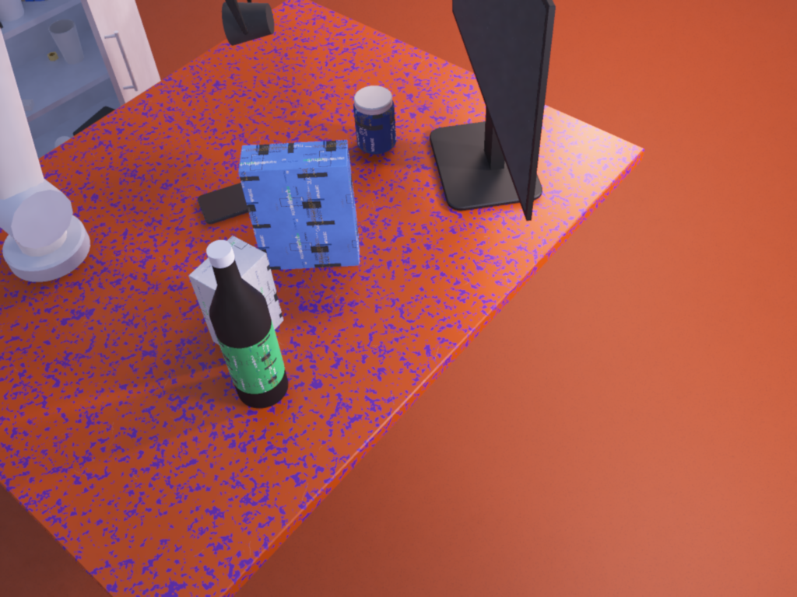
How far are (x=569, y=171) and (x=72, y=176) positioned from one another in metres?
0.912

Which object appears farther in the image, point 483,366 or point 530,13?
point 483,366

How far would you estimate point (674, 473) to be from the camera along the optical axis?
178.6cm

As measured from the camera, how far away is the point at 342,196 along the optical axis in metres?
1.235

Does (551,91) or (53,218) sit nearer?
(53,218)

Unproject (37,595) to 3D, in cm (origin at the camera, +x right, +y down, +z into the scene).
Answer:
(-73.5, 60.7, 168.0)

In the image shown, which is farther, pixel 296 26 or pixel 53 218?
pixel 296 26

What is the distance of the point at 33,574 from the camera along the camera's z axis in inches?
67.25

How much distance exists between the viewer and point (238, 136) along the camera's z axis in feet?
5.187

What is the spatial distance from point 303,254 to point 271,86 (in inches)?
19.96

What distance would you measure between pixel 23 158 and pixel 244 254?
0.376 m

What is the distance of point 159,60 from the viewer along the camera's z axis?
284.0 centimetres

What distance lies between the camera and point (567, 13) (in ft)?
9.526

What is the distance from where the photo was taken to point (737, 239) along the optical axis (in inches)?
86.68

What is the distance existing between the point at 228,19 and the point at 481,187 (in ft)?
1.763

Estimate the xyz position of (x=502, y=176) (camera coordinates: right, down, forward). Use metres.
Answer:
(0.184, -0.216, 1.462)

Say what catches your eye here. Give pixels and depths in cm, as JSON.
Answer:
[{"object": "cup", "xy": [252, 20], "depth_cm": 145.8}, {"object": "box", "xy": [301, 203], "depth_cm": 124.4}]

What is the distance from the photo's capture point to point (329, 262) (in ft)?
4.429
